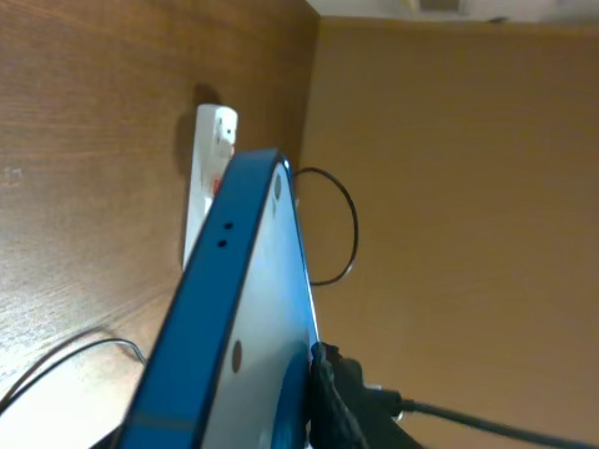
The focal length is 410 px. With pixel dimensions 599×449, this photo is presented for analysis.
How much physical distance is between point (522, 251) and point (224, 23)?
604 mm

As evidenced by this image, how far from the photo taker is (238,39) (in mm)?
506

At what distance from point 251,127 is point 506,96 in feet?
1.451

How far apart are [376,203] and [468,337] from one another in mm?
299

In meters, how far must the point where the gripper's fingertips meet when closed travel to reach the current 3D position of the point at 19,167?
0.258

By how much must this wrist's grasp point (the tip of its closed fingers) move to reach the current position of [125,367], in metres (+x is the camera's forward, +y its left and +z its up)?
(0.327, 0.180, -0.120)

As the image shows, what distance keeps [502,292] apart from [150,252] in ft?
2.009

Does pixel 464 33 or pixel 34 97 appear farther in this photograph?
pixel 464 33

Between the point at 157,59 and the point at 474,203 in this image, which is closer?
the point at 157,59

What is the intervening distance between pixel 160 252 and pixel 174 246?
0.025m

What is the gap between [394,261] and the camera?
796 mm

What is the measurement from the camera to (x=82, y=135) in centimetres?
30.7

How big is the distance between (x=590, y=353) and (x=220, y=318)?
0.838 metres

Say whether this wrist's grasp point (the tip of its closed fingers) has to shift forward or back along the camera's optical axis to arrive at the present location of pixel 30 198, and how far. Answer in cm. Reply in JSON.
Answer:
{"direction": "forward", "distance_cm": 17.9}

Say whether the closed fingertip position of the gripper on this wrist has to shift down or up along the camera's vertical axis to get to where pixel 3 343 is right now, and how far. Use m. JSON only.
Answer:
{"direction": "down", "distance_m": 0.052}

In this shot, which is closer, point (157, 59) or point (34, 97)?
point (34, 97)

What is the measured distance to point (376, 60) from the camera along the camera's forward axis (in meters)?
0.771

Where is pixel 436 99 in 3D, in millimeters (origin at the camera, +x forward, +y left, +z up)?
(743, -243, 225)

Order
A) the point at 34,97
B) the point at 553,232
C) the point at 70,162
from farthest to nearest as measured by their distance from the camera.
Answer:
the point at 553,232 → the point at 70,162 → the point at 34,97

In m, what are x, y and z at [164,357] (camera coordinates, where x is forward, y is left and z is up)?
(0.059, 0.020, -0.020)

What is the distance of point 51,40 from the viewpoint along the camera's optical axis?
26.5 centimetres

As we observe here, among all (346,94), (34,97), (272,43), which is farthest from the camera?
(346,94)

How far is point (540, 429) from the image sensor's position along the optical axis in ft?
2.459

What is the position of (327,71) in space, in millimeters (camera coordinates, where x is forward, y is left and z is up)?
(802, -54, 300)

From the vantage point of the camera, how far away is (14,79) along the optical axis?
0.246m

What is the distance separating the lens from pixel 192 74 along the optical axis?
1.407 ft

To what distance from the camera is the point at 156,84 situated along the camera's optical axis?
0.377 metres
